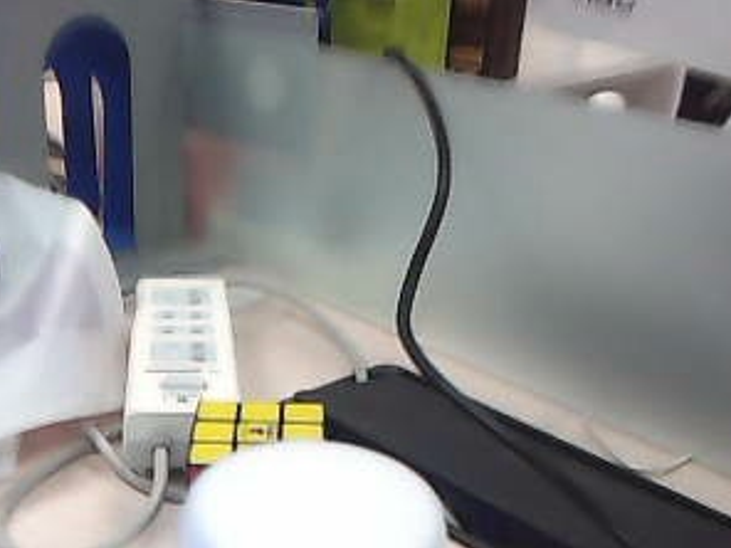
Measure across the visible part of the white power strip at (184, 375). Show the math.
Actual span ≈ 5.4 cm
Edge pixels: (128, 372), (234, 378)
Apparent span = √((234 − 128)² + (378 − 372)²) = 106 px
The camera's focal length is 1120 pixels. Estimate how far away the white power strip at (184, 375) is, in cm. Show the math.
Distance from the camera = focal length × actual span ÷ apparent span = 1120 × 5.4 ÷ 106 = 57.1 cm
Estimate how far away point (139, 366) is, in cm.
57.1
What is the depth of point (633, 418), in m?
0.602
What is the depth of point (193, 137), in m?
0.811
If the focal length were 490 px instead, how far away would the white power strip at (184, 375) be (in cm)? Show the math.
Distance from the camera = focal length × actual span ÷ apparent span = 490 × 5.4 ÷ 106 = 25.0 cm
